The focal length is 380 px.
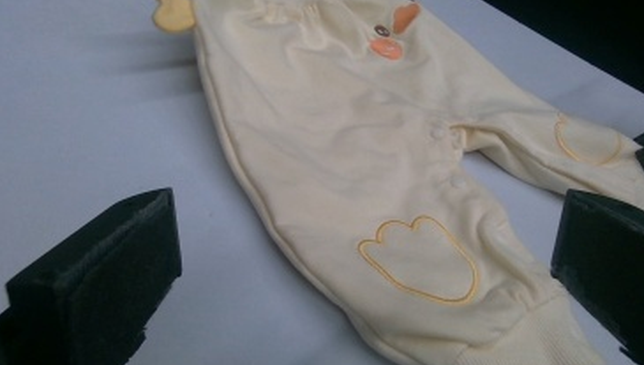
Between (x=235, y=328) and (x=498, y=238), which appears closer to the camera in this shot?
(x=235, y=328)

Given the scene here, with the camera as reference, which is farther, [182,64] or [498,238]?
[182,64]

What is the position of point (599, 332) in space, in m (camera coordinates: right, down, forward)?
(0.155, 0.084, 0.210)

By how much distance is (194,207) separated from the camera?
0.654ft

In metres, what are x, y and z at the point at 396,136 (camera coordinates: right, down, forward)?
(0.051, -0.032, 0.264)

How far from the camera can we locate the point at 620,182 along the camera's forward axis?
29.6 cm

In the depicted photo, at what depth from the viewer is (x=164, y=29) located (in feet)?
0.758

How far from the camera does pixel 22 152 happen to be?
0.197m

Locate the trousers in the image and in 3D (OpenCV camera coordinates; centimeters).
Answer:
[346, 141], at (1.7, -2.7, 25.5)

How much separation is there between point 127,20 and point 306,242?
0.242 metres

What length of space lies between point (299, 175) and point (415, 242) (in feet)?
0.242

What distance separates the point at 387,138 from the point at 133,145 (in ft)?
0.519

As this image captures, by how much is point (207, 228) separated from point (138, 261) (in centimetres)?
12.3

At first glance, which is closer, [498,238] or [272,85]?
[498,238]

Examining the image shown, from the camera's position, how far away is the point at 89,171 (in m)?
0.198

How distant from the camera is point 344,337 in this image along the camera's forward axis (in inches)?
6.73

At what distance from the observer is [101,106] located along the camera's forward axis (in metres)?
0.232

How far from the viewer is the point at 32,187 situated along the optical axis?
184mm
